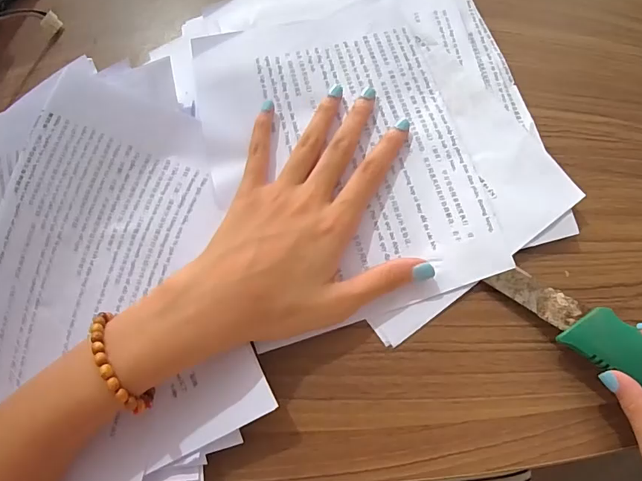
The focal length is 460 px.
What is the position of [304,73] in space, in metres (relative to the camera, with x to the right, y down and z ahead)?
(-0.014, -0.109, 0.288)

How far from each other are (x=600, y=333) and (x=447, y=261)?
3.69 inches

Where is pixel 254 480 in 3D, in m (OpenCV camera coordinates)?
(-0.040, 0.124, 0.218)

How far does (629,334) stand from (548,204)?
0.090 m

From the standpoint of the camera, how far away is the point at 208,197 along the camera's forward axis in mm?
261

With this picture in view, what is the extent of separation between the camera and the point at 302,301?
22.2 centimetres

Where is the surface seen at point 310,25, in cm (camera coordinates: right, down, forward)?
(-1.4, -15.1, 29.9)

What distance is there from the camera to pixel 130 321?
20.1cm

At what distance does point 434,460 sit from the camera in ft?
0.707

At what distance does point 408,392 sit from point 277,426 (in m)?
0.072

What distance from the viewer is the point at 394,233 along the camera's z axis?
0.834 ft

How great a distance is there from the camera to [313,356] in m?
0.238

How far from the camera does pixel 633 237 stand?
9.71 inches

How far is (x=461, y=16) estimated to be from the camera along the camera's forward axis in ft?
0.991

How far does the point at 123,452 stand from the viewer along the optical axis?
0.212 m
